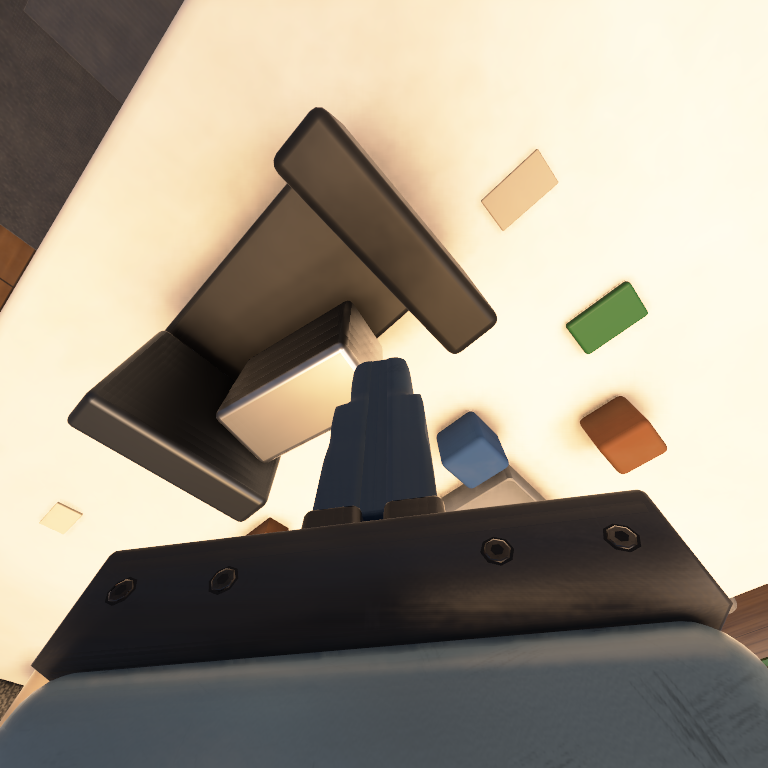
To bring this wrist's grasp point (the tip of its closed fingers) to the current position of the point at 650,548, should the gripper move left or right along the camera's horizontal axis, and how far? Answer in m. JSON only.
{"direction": "right", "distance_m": 0.036}

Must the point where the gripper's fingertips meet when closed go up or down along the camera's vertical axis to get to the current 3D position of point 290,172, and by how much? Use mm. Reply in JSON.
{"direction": "up", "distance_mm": 86}

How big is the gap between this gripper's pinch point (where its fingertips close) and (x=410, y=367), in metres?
0.218

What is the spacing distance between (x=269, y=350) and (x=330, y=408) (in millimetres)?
84

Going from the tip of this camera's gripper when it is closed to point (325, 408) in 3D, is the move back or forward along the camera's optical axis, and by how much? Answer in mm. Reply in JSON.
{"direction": "forward", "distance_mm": 86}

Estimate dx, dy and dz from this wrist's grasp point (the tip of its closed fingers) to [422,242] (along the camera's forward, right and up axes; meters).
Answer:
(0.013, 0.016, 0.064)

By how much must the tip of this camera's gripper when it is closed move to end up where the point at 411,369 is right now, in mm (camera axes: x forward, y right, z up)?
(217, 25, 17)

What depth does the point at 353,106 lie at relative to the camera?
0.862 ft

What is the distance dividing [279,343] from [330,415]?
3.26 inches

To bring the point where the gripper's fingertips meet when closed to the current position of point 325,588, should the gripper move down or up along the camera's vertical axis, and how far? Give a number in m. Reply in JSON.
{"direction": "down", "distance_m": 0.028}

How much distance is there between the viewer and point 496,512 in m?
0.063

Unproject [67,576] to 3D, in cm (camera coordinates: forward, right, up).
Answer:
(52.6, -43.2, -26.3)

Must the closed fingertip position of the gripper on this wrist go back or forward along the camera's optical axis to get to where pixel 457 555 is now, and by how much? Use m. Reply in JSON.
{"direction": "back", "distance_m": 0.096}

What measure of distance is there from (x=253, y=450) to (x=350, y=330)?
0.103 metres

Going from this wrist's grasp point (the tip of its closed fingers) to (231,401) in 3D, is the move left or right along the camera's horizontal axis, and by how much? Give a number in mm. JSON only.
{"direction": "left", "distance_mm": 98}

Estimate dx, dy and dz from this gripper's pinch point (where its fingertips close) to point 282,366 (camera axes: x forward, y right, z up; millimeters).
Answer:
(89, -65, 14)

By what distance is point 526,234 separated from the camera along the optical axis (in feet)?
1.011

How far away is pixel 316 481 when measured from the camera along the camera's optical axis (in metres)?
0.444

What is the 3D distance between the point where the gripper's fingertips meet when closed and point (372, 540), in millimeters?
93

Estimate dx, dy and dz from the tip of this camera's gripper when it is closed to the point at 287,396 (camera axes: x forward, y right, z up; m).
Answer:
(0.081, -0.060, -0.005)
